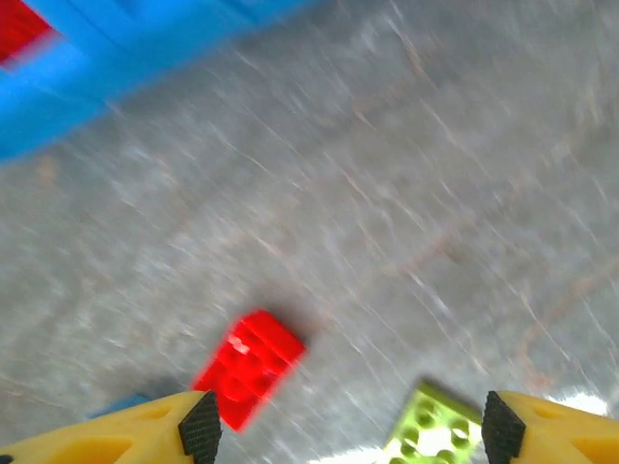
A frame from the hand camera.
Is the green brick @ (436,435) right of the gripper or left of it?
Right, that's it.

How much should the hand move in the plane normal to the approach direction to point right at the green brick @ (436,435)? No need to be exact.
Shift 0.04 meters to the right and 0.08 meters down.

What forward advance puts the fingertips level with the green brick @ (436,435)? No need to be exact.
Still 0.06 meters.

